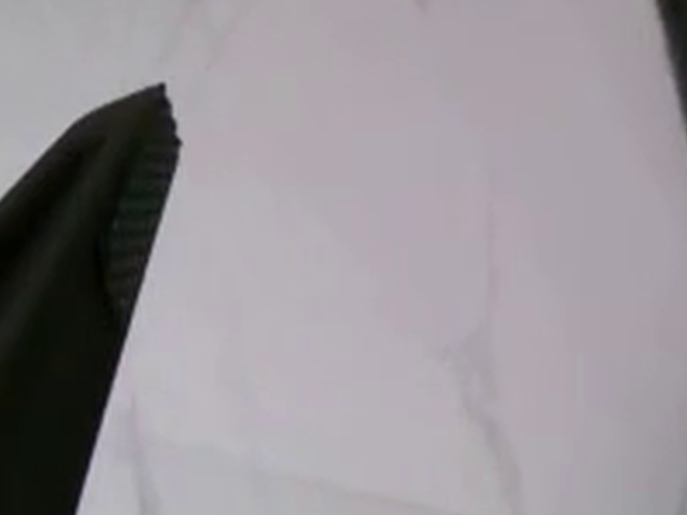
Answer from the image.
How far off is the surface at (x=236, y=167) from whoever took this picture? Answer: I'd estimate 5.0 ft.
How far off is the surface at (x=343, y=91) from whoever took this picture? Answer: I'd estimate 5.0 ft.
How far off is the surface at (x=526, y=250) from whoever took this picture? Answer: I'd estimate 4.2 ft.
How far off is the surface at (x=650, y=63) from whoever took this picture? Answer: I'd estimate 4.4 ft.
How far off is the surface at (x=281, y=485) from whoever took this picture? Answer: I'd estimate 4.2 ft.
